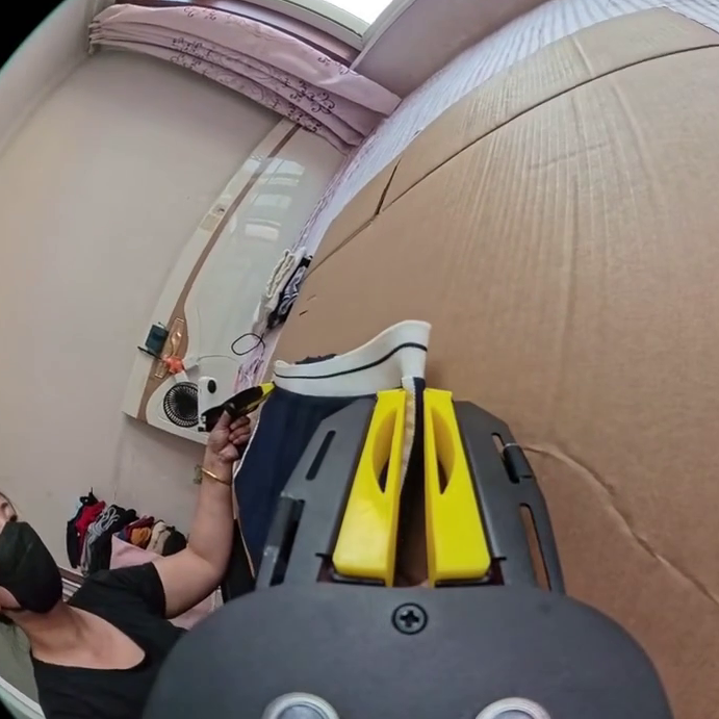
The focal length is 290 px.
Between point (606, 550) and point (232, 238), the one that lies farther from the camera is point (232, 238).
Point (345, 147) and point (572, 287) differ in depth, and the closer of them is point (572, 287).
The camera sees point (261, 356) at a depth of 132.5 cm.
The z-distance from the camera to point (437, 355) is 24.1 cm.
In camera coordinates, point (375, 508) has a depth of 6.9 cm.
